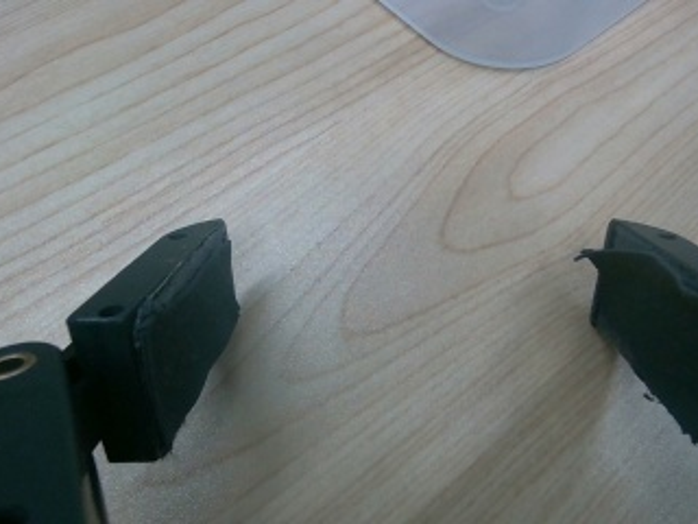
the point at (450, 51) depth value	0.133 m
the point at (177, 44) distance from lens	0.140 m
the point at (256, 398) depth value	0.098 m
